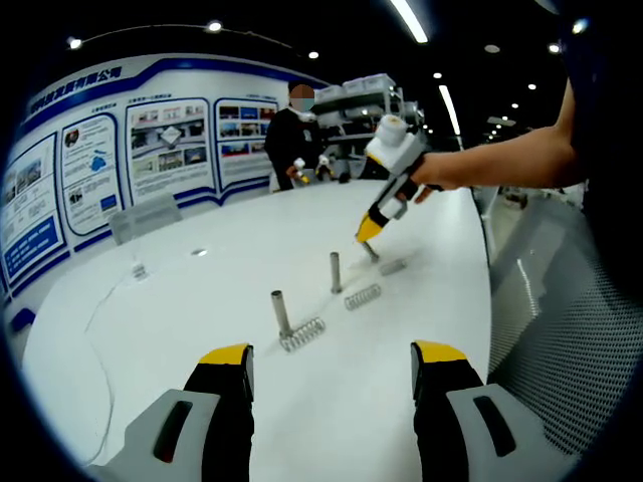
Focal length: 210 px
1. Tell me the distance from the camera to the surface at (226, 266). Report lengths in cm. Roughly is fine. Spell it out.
Forty centimetres.
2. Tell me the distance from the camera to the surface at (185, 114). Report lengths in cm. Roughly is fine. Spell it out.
One hundred fifty-two centimetres.
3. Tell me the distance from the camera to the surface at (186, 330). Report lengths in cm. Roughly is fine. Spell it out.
Twenty-two centimetres.
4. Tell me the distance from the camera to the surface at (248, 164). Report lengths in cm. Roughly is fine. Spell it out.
Two hundred thirty-eight centimetres.
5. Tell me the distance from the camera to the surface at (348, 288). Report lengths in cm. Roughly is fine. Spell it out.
Thirty-one centimetres.
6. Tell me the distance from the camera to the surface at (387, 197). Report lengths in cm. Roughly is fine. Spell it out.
Thirty centimetres.
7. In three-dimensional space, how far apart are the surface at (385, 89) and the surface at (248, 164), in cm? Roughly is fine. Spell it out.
One hundred eighty-five centimetres.
